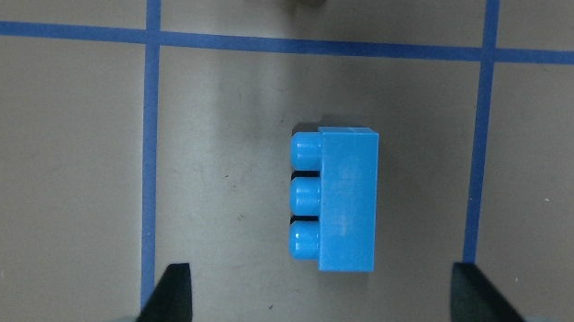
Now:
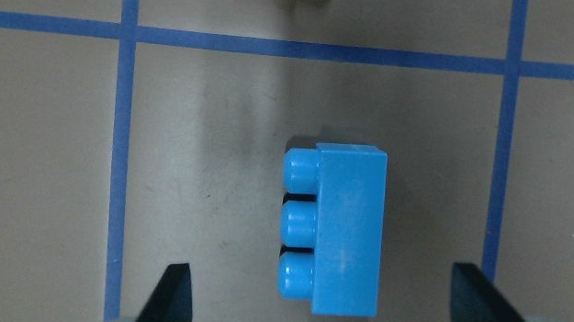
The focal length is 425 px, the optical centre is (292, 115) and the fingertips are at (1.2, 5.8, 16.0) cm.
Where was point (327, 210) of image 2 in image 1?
[328, 183]
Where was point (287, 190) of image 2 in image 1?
[294, 168]
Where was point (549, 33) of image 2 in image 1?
[520, 23]
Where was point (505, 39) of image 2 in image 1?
[481, 30]
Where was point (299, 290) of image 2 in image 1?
[308, 252]
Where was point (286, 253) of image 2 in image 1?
[295, 222]
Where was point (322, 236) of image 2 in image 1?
[326, 205]
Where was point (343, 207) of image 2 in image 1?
[343, 180]
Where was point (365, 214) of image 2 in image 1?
[362, 185]
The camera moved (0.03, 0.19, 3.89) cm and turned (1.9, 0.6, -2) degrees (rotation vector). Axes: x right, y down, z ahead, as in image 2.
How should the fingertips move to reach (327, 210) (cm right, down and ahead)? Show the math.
In image 1: (328, 183)
Lens distortion: small
Without the rotation = (328, 183) rotated by (-1.9, -0.6, 2) degrees = (321, 199)
Parallax in y = 199 − 210 = -11 px
Pixels from centre = 199 − 115 = 84 px
Depth = (focal length × move down − pixels from centre × move ahead) ÷ parallax = (425 × 0.19 − 84 × 3.89) ÷ (-11) = (80.75 − 326.76) ÷ (-11) = -246.01 ÷ (-11) = 22.4 cm
Right of the camera = (x − centre x) × depth ÷ focal length = (327 − 292) × 22.4 ÷ 425 = 1.8 cm
Down from the camera = (y − centre y) × depth ÷ focal length = (210 − 115) × 22.4 ÷ 425 = 5.0 cm
From the fingertips = (right, down, depth) − fingertips = (1.8, 5.0, 22.4) − (1.2, 5.8, 16.0) = (0.6, -0.8, 6.4) cm
Would closing now pinch that exact spot? no
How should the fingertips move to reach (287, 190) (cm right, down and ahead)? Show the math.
In image 1: (294, 168)
Lens distortion: small
Without the rotation = (294, 168) rotated by (-1.9, -0.6, 2) degrees = (287, 182)
Parallax in y = 182 − 190 = -8 px, too small to triangulate
Estimated depth ≈ 25.8 cm
Right of the camera = (x − centre x) × depth ÷ focal length = (287 − 292) × 25.8 ÷ 425 = -0.3 cm
Down from the camera = (y − centre y) × depth ÷ focal length = (190 − 115) × 25.8 ÷ 425 = 4.6 cm
From the fingertips = (right, down, depth) − fingertips = (-0.3, 4.6, 25.8) − (1.2, 5.8, 16.0) = (-1.5, -1.2, 9.8) cm
Would closing now pinch that exact spot? no
